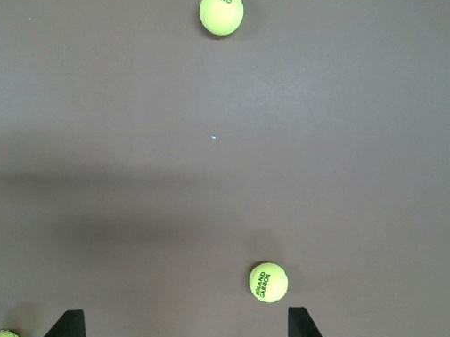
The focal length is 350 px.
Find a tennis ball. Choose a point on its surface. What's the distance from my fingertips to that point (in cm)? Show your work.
Where the fingertips would meet: at (186, 313), depth ≈ 16.4 cm
Tennis ball: at (220, 6), depth ≈ 51.1 cm
Ahead = object depth - fingertip depth = 51.1 - 16.4 = 34.7 cm
Right of the fingertips ≈ 2.7 cm
Down from the fingertips ≈ -33.1 cm
Total distance = √(ahead² + right² + down²) = √(34.7² + 2.7² + (-33.1)²) = 48.0 cm
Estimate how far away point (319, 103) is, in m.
0.593
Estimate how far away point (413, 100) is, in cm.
59.0
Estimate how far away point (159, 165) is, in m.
0.614
